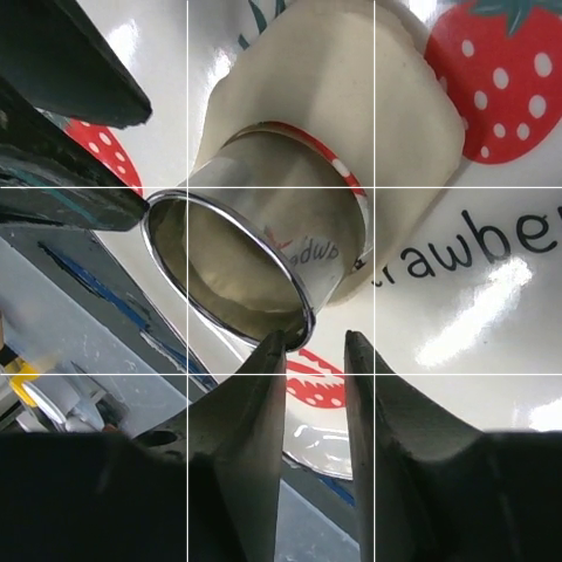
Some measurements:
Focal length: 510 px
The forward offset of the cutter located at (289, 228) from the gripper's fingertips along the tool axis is 1.4 centimeters.
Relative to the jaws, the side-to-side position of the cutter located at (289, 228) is 0.7 centimeters left.
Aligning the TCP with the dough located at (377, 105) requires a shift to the right.
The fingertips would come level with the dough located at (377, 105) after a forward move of 2.6 centimeters.
